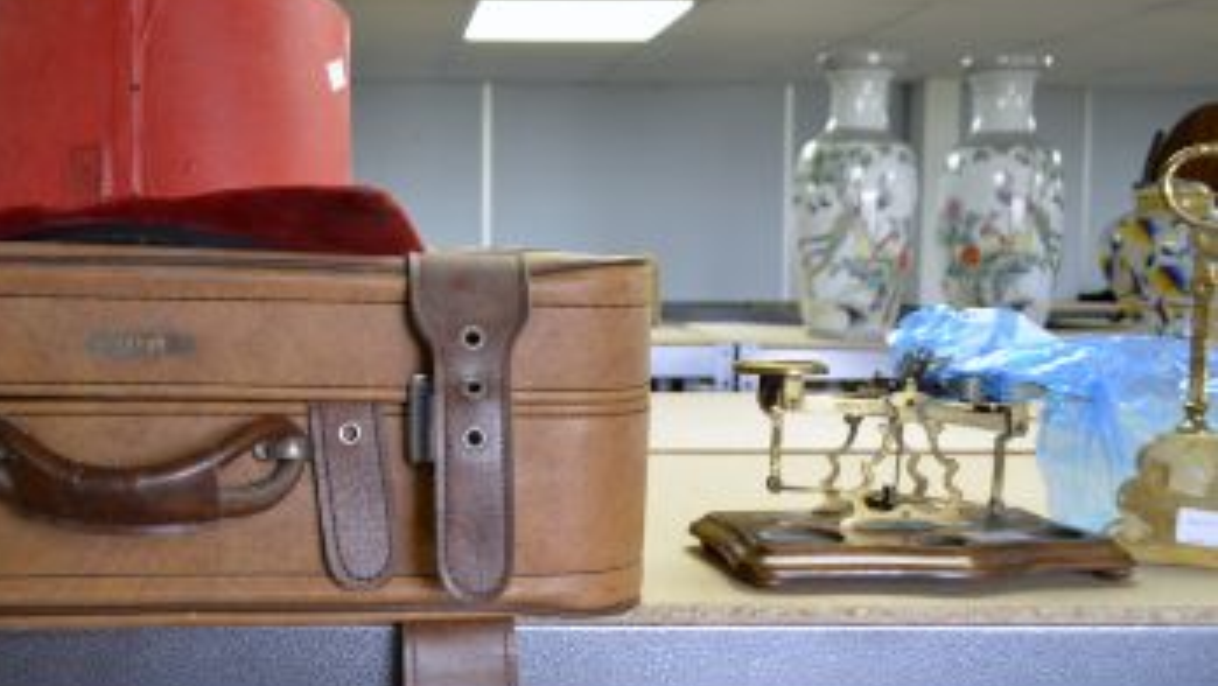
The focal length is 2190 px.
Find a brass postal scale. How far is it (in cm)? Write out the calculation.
Location: (897, 491)
Edges: (705, 516), (1128, 558)
Size in the image = sqrt((1128 - 705)^2 + (558 - 516)^2) = 425 px
Physical size: about 27.5 cm
Distance = focal length * physical size / size in the image = 2190 * 27.5 / 425 = 141.7 cm
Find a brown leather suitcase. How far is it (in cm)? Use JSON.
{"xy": [131, 432], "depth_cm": 122.5}
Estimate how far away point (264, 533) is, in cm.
123.3
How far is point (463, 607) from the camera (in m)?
1.246
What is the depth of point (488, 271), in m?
1.223
